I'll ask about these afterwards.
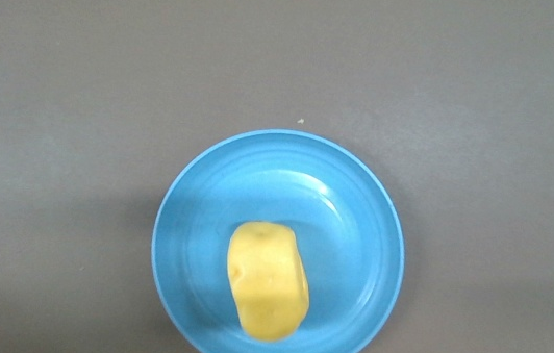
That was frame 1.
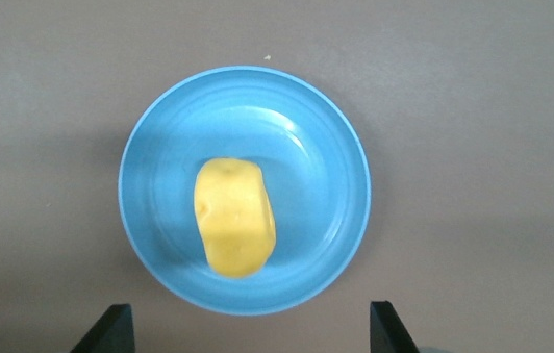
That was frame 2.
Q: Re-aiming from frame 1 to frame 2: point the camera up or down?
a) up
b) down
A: b)
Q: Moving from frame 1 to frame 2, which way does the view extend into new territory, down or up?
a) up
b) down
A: b)
